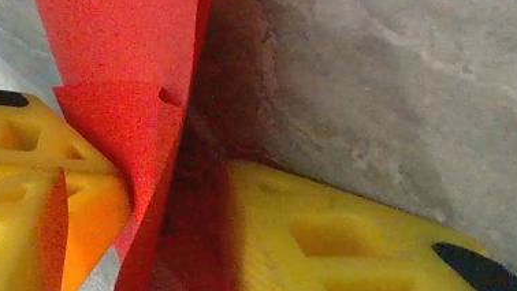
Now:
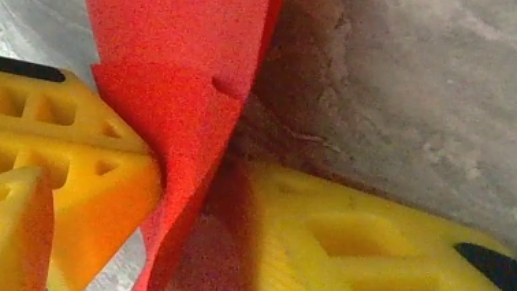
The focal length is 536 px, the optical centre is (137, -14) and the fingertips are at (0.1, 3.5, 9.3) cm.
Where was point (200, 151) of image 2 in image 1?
[157, 166]
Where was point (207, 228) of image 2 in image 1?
[171, 246]
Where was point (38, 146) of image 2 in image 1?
[1, 174]
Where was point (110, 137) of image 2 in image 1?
[74, 159]
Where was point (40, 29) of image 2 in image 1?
[7, 57]
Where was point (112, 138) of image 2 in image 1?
[77, 160]
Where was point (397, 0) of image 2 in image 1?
[313, 12]
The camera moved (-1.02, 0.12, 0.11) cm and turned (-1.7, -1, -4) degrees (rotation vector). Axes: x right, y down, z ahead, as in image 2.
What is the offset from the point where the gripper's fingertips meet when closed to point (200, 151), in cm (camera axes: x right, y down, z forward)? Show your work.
In image 1: (157, 166)
Lens distortion: small
With the camera's turn undone = (157, 166) rotated by (1.7, 1, 4) degrees = (154, 150)
Parallax in x = 154 - 200 = -46 px
Pixels from centre = 154 - 137 = 17 px
Depth = (focal length × move right - pixels from centre × move ahead) / parallax = (536 × (-1.02) - 17 × 0.11) / (-46) = (-546.72 - 1.87) / (-46) = -548.59 / (-46) = 11.9 cm
Right of the camera = (x - centre x) × depth / focal length = (200 - 137) × 11.9 / 536 = 1.4 cm
Down from the camera = (y - centre y) × depth / focal length = (151 - (-14)) × 11.9 / 536 = 3.7 cm
Offset = (right, down, depth) - fingertips = (1.4, 3.7, 11.9) - (0.1, 3.5, 9.3) = (1.3, 0.2, 2.6) cm
Between the fingers? no
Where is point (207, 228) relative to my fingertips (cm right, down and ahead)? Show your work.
In image 1: (171, 246)
Lens distortion: small
With the camera's turn undone = (171, 246) rotated by (1.7, 1, 4) degrees = (162, 229)
Parallax in x = 162 - 207 = -45 px
Pixels from centre = 162 - 137 = 25 px
Depth = (focal length × move right - pixels from centre × move ahead) / parallax = (536 × (-1.02) - 25 × 0.11) / (-45) = (-546.72 - 2.75) / (-45) = -549.47 / (-45) = 12.2 cm
Right of the camera = (x - centre x) × depth / focal length = (207 - 137) × 12.2 / 536 = 1.6 cm
Down from the camera = (y - centre y) × depth / focal length = (228 - (-14)) × 12.2 / 536 = 5.5 cm
Offset = (right, down, depth) - fingertips = (1.6, 5.5, 12.2) - (0.1, 3.5, 9.3) = (1.5, 2.0, 2.9) cm
Between the fingers? no
